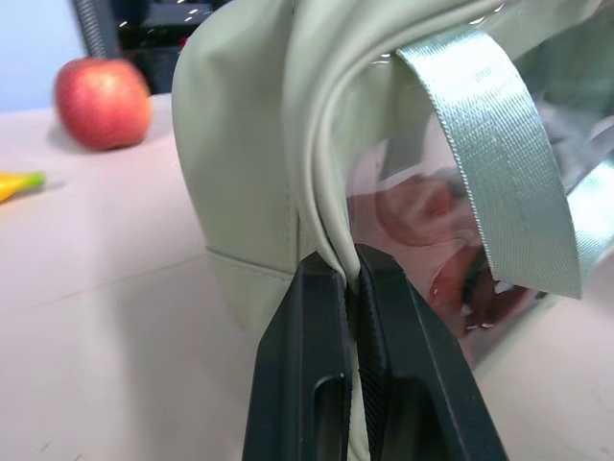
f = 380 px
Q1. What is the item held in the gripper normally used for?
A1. Holding and carrying things

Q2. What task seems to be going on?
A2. The gripper is grasping the edge of a pale green bag.

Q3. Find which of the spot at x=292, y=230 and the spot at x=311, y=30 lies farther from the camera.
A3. spot at x=292, y=230

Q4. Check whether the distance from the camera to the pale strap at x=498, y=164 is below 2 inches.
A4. nope

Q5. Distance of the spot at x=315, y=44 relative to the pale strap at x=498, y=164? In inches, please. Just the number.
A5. 2.0

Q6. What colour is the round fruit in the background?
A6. Red

